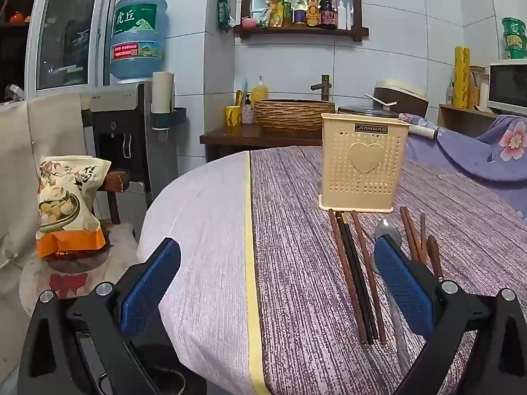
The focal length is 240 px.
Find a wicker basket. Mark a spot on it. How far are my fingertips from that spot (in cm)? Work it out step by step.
Where the fingertips would meet: at (277, 231), depth ≈ 13.1 cm
Wicker basket: at (288, 116), depth ≈ 98.3 cm
Forward = object depth − fingertip depth = 98.3 − 13.1 = 85.2 cm
Right of the fingertips ≈ 4.2 cm
Down from the fingertips ≈ -25.1 cm
Distance = √(forward² + right² + down²) = √(85.2² + 4.2² + (-25.1)²) = 88.9 cm
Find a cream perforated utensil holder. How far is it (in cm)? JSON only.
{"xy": [362, 148], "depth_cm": 35.6}
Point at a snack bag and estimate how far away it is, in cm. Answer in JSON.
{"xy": [71, 189], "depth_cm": 37.4}
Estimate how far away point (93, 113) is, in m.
0.83
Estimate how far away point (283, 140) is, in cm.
97.5
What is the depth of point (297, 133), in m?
1.02
